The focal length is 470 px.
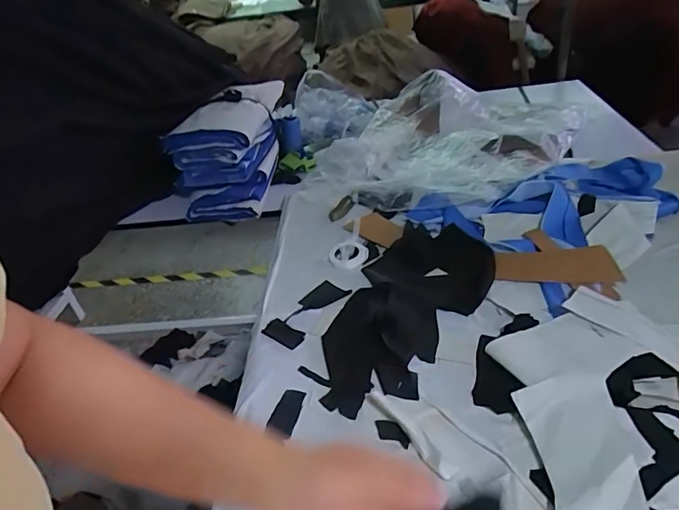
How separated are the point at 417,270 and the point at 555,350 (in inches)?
9.33

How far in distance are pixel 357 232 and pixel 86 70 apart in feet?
2.069

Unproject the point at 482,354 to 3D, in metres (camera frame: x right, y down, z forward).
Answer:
(0.164, 0.114, 0.540)

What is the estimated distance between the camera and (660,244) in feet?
2.268

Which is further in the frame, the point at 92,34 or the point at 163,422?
the point at 92,34

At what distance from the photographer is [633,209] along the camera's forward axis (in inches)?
26.94

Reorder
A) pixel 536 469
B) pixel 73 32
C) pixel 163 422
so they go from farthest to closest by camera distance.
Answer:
pixel 73 32 > pixel 536 469 > pixel 163 422

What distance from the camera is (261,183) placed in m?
1.070

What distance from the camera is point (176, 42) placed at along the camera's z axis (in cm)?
120.1

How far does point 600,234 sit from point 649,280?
93 millimetres

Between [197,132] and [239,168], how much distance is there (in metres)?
0.116

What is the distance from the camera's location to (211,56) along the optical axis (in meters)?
1.288

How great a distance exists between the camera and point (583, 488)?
1.320ft

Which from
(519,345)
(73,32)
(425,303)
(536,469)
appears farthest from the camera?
(73,32)

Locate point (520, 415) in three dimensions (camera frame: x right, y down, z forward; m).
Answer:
(0.182, 0.162, 0.476)

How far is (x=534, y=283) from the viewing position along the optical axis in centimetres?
64.8

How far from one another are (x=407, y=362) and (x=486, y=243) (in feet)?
0.838

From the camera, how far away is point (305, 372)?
0.586 m

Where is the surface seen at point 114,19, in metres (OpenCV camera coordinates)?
(-0.486, -0.509, 1.037)

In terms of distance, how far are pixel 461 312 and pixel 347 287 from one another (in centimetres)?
17.2

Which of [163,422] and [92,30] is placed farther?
[92,30]

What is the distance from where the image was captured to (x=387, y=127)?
1217 millimetres

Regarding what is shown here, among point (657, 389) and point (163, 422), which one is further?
point (657, 389)
